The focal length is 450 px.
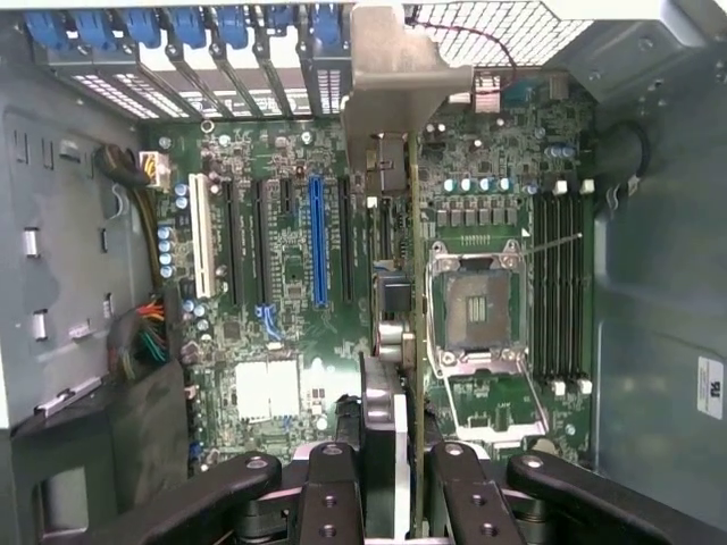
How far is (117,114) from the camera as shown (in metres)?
0.28

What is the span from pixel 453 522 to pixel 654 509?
3.9 centimetres

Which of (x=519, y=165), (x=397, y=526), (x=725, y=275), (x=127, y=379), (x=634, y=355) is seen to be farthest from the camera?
(x=519, y=165)

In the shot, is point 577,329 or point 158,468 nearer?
point 158,468

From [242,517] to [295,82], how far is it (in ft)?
0.73

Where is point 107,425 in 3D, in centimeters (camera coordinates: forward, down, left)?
(21.4, 7.1, 12.3)

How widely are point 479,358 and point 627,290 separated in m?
0.11

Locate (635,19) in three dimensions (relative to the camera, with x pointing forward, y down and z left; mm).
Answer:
(193, -113, -119)

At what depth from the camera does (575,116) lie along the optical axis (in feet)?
1.08

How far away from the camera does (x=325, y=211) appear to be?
1.062ft

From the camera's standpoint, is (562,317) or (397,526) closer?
(397,526)

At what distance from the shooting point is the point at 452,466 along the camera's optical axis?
99 millimetres

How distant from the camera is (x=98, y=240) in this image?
0.26 metres

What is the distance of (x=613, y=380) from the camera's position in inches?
12.63

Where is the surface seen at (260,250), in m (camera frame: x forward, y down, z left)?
(0.323, -0.020, 0.073)

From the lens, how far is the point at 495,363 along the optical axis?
0.33 m

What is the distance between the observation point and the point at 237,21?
196 mm

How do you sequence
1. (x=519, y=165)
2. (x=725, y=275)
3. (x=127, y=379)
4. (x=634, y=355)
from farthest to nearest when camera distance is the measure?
(x=519, y=165), (x=634, y=355), (x=127, y=379), (x=725, y=275)

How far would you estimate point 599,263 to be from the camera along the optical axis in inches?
13.11

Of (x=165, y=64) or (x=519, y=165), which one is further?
(x=519, y=165)

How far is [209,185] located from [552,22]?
9.17 inches

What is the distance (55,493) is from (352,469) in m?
0.18

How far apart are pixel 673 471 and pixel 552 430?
0.309ft
